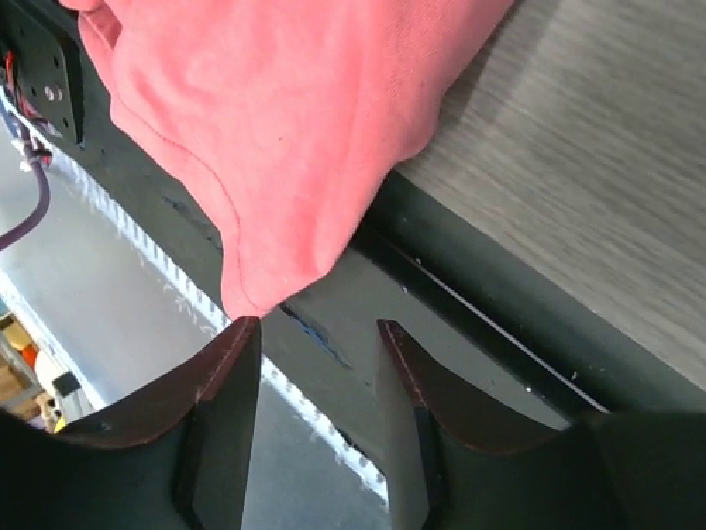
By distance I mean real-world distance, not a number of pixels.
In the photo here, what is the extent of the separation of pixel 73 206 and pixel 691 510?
440mm

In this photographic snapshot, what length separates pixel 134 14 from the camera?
18.7cm

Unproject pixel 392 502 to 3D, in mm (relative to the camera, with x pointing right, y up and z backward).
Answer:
(8, -50, -116)

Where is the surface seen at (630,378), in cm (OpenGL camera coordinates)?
(8.3, -3.4, -16.8)

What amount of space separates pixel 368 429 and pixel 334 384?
26 mm

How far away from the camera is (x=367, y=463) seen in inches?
10.68

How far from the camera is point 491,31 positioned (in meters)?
0.133

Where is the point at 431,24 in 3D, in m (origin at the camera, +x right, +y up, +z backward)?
(0.017, 0.053, -0.123)

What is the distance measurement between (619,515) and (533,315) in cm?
15.4

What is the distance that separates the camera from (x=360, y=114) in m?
0.145

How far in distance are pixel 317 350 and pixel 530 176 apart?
0.457 ft

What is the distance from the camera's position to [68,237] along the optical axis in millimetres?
443

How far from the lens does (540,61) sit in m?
0.136

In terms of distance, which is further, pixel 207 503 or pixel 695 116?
pixel 695 116

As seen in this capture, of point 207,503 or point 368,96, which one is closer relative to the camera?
point 207,503

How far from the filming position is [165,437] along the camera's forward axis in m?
0.065

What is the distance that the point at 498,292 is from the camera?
0.189 metres

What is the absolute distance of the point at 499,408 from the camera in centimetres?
8.6

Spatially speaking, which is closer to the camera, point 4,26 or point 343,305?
point 343,305

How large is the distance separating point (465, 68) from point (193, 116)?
116 mm

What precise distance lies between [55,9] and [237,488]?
298 millimetres

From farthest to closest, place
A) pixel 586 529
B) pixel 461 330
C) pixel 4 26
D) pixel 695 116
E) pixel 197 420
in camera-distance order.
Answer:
pixel 4 26, pixel 461 330, pixel 695 116, pixel 197 420, pixel 586 529

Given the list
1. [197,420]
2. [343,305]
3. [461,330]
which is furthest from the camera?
[343,305]
